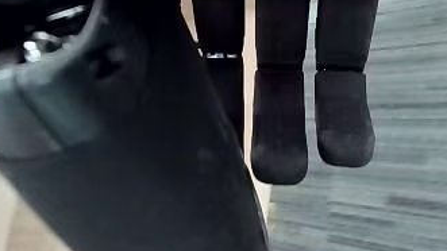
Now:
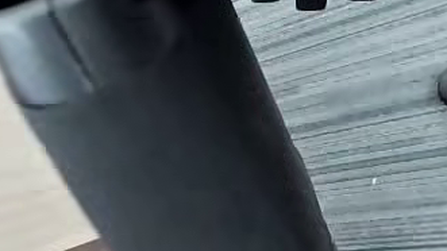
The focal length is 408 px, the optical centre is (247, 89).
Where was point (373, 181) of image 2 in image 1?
out of view
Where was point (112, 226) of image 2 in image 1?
on the gripper
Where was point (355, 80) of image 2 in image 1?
out of view
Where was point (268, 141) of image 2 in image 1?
on the gripper
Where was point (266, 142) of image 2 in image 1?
on the gripper
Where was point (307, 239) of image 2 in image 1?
on the gripper
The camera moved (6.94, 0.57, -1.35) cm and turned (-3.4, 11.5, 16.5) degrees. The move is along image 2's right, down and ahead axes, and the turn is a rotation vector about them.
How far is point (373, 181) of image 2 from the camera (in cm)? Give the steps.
Same point in image 1: out of view, so can't triangulate
Depth ≈ 62.1 cm
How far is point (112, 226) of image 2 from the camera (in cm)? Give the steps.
Same point in image 1: it moves with the camera, so can't triangulate
Depth ≈ 6.1 cm
